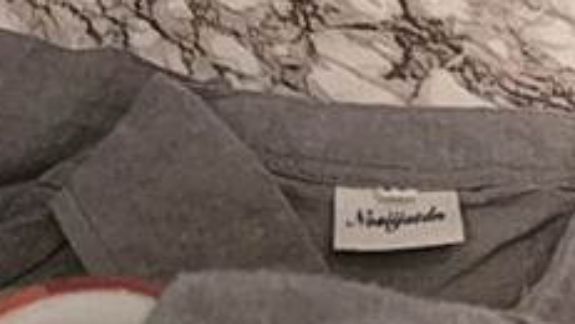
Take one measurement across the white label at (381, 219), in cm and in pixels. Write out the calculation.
Actual size ~ 3.3 cm
Endpoints: (334, 219), (461, 219)
Size in the image = 461 - 334 = 127 px
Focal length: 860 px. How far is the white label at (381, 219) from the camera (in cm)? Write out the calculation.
Distance = focal length * actual size / size in the image = 860 * 3.3 / 127 = 22.3 cm
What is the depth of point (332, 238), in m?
0.213
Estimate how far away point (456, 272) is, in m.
0.208
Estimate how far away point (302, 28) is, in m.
0.264
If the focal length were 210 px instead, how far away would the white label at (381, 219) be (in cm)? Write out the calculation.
Distance = focal length * actual size / size in the image = 210 * 3.3 / 127 = 5.5 cm
